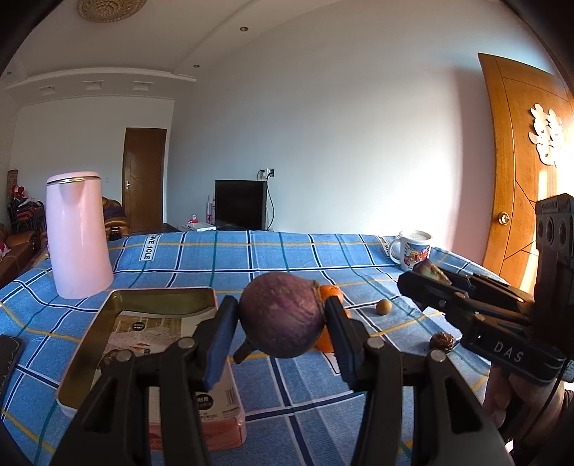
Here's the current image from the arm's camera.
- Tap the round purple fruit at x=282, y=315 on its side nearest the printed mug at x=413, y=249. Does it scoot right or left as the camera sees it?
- Left.
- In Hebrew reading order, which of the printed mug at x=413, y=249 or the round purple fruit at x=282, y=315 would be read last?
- The round purple fruit.
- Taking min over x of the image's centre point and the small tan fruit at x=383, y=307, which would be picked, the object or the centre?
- The centre.
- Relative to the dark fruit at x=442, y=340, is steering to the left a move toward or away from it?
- Away from.
